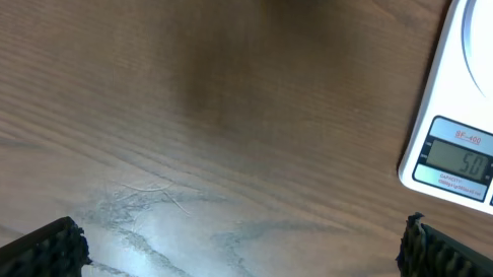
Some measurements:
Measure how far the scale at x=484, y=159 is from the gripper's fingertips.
25.8 centimeters
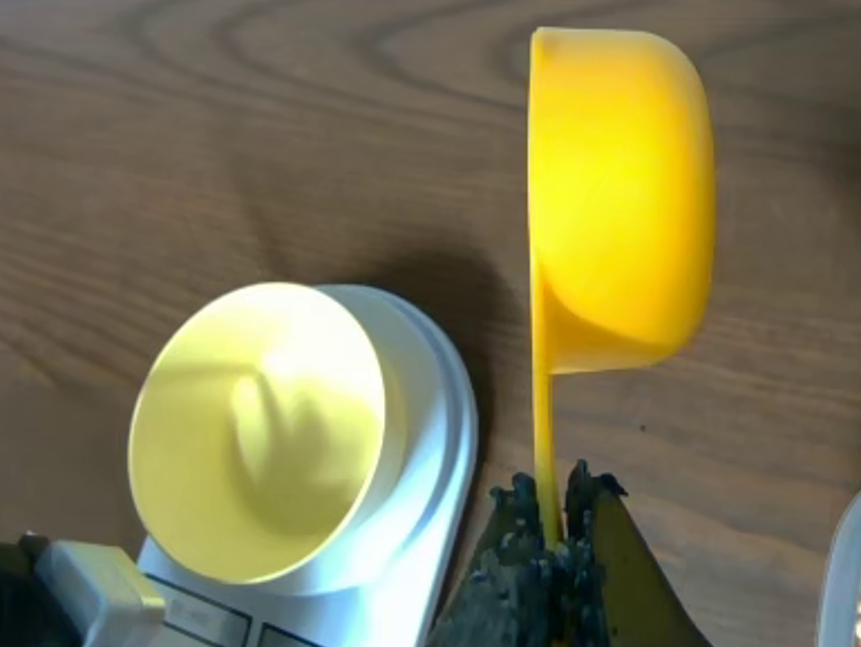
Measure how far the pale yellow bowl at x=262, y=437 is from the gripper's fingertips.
27.4 centimeters
